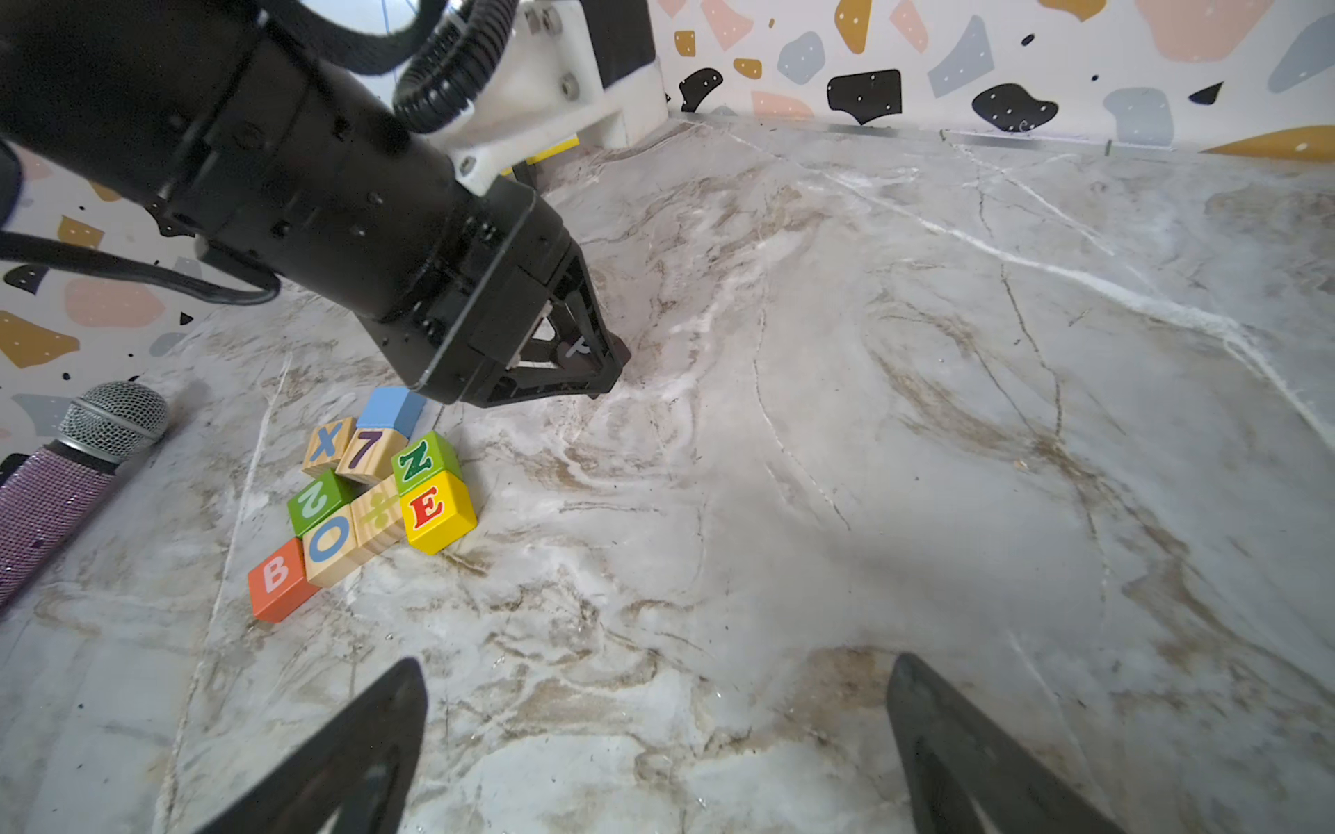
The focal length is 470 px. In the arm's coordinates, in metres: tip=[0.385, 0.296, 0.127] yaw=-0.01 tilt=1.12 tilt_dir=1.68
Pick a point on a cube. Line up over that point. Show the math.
Cube: pixel (331, 436)
Going straight down, the gripper lands at: (726, 729)
Gap right in the image ≈ -0.236 m
Gap up in the image ≈ 0.149 m
Image right, in the arm's axes = (cos(yaw), sin(yaw)) = (cos(-0.01), sin(-0.01)) = (1.000, -0.010)
Image up, in the arm's axes = (-sin(yaw), cos(yaw)) = (0.010, 1.000)
Move = gap right · image right + gap up · image up = -0.236 · (1.000, -0.010) + 0.149 · (0.010, 1.000) = (-0.235, 0.151) m
Target = tip + move = (0.385, 0.296) + (-0.235, 0.151) = (0.150, 0.447) m
Length of the move = √((-0.235)² + 0.151²) = 0.279 m
Already lined up (within 0.02 m)? 0.279 ≥ 0.02, so no
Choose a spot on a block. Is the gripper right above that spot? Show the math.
Block: pixel (280, 589)
Going straight down, the gripper lands at: (726, 729)
Gap right in the image ≈ -0.228 m
Gap up in the image ≈ 0.060 m
Image right, in the arm's axes = (cos(yaw), sin(yaw)) = (cos(-0.01), sin(-0.01)) = (1.000, -0.010)
Image up, in the arm's axes = (-sin(yaw), cos(yaw)) = (0.010, 1.000)
Move = gap right · image right + gap up · image up = -0.228 · (1.000, -0.010) + 0.060 · (0.010, 1.000) = (-0.227, 0.062) m
Target = tip + move = (0.385, 0.296) + (-0.227, 0.062) = (0.158, 0.358) m
Length of the move = √((-0.227)² + 0.062²) = 0.235 m
Lined up (within 0.02 m)? 0.235 ≥ 0.02, so no
